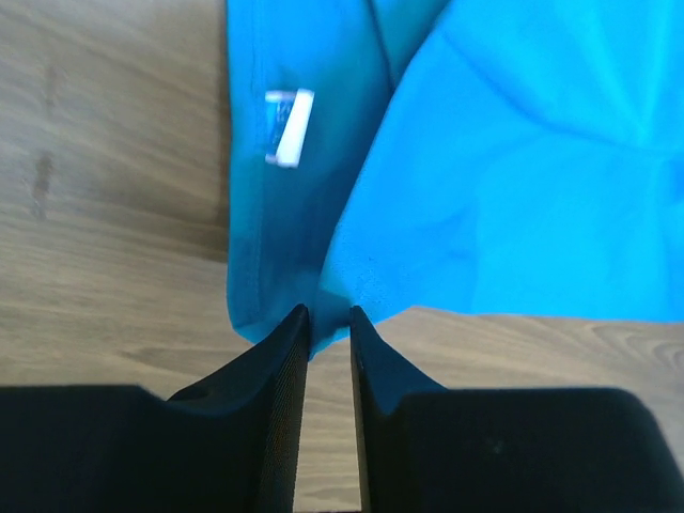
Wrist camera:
The lateral shift required before the jaws line up with the cloth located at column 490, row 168 is 7.5 cm right.
The gripper's remaining advance to be level with the cloth is 7.9 cm.
